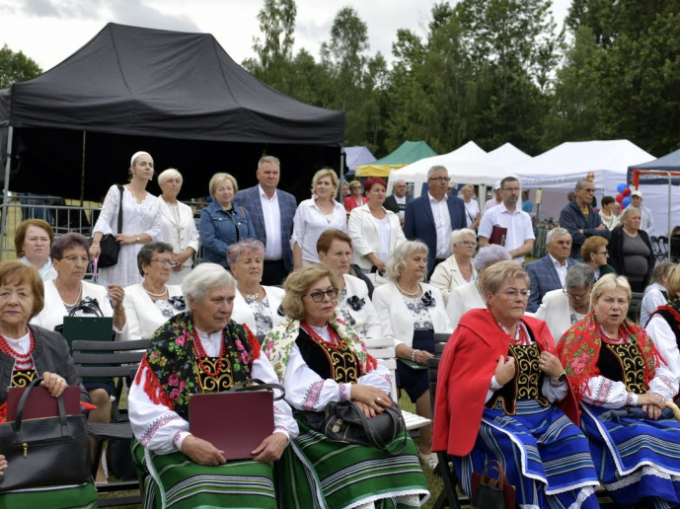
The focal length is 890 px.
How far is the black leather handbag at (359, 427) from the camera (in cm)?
419.1
